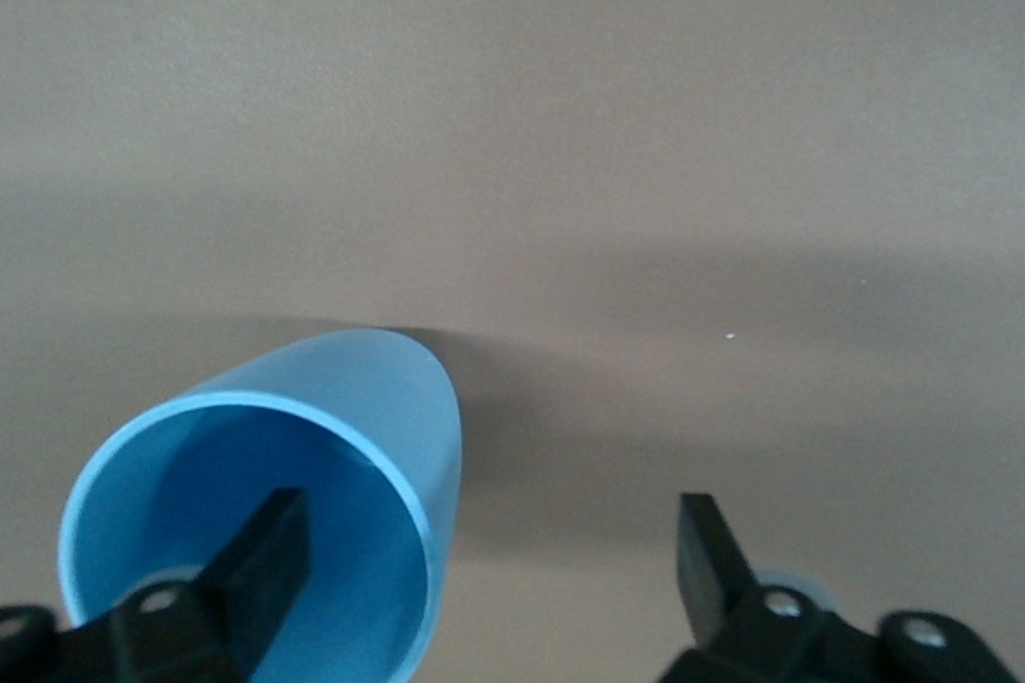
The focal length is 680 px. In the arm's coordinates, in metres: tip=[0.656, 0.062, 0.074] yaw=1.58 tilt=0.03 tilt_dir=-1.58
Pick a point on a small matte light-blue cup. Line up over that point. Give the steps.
Small matte light-blue cup: pixel (343, 416)
Spot straight below the gripper: (517, 407)
Offset right in the picture ≈ -0.029 m
Offset up in the picture ≈ 0.032 m
Picture right, in the arm's axes = (cos(yaw), sin(yaw)) = (cos(1.58), sin(1.58)) = (-0.009, 1.000)
Picture up, in the arm's axes = (-sin(yaw), cos(yaw)) = (-1.000, -0.009)
Move = offset right × picture right + offset up × picture up = -0.029 × (-0.009, 1.000) + 0.032 × (-1.000, -0.009) = (-0.032, -0.029) m
Goal = tip + move = (0.656, 0.062) + (-0.032, -0.029) = (0.624, 0.033) m
Distance to move = √((-0.032)² + (-0.029)²) = 0.043 m
Lined up to begin with (within 0.02 m)? 0.043 ≥ 0.02, so no
